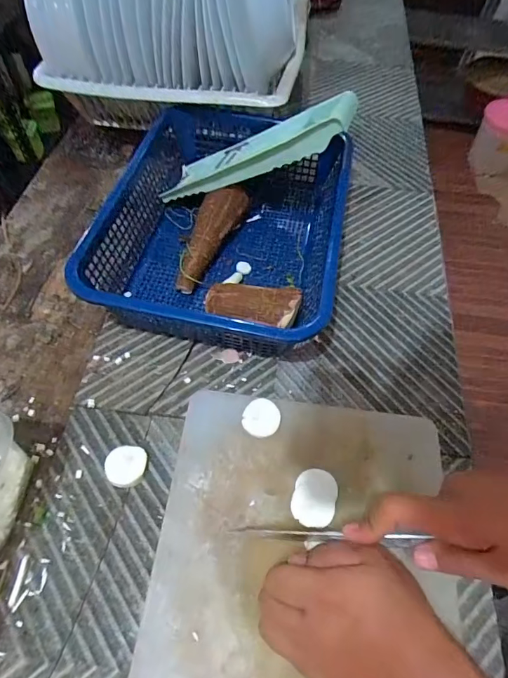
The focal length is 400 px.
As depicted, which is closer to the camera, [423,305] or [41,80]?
[423,305]

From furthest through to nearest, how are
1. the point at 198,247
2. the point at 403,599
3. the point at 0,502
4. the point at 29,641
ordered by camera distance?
the point at 198,247
the point at 0,502
the point at 29,641
the point at 403,599

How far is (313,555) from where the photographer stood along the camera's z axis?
0.295 m

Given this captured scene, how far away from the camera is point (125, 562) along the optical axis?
13.11 inches

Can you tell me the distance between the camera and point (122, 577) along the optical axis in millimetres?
327

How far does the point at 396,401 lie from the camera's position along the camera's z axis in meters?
0.417

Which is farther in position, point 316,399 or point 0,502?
point 316,399

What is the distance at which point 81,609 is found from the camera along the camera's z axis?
0.314 m

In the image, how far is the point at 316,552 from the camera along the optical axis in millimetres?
297

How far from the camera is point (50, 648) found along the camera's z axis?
30.1 cm

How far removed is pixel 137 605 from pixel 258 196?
17.59 inches

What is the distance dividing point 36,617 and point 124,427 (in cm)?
15.9

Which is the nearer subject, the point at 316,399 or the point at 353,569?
the point at 353,569

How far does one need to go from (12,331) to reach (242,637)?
380 mm

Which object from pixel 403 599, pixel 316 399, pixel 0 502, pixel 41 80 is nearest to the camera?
pixel 403 599

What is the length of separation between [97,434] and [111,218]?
0.295 m

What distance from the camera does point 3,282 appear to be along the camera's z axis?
479 millimetres

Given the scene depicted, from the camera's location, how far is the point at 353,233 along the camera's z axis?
0.544 meters

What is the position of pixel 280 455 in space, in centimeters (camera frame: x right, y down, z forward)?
(2.5, 11.1, 38.0)

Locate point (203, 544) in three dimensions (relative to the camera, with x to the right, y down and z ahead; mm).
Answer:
(-42, 174, 337)

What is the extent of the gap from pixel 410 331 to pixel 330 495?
215 mm

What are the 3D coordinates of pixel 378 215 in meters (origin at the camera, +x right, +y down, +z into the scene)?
(0.177, -0.175, 0.566)

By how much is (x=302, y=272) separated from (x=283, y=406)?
0.183m
